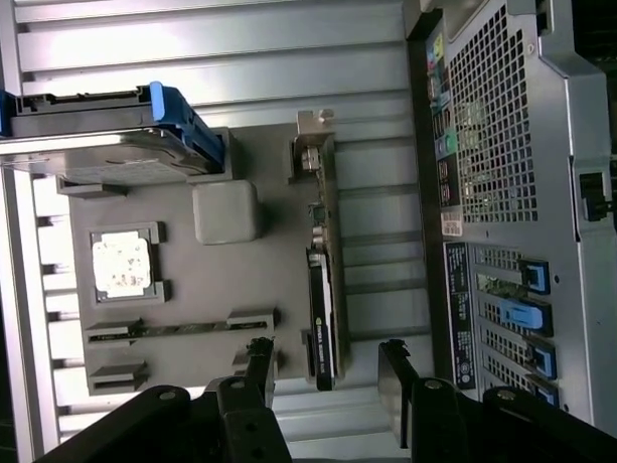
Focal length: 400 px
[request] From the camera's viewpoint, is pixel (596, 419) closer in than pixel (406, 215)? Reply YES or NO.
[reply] YES
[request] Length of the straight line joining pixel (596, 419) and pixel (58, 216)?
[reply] Approx. 37.6 cm
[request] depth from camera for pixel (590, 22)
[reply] Approx. 30.8 cm
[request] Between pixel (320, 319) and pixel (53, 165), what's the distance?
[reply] Approx. 17.5 cm
